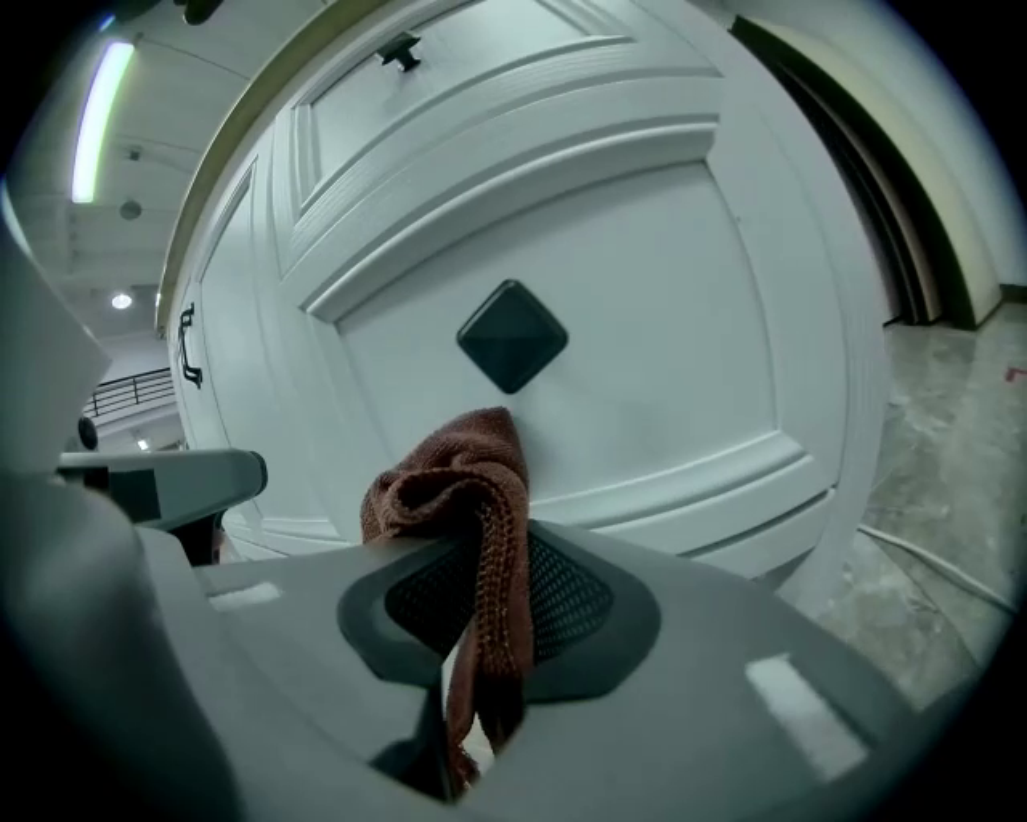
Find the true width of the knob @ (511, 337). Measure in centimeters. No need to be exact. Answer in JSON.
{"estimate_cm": 3}
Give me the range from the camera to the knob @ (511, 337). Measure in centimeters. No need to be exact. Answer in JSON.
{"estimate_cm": 8}
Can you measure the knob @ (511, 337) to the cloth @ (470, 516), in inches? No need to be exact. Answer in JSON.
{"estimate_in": 3}
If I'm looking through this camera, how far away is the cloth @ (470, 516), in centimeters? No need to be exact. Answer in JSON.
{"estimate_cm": 9}
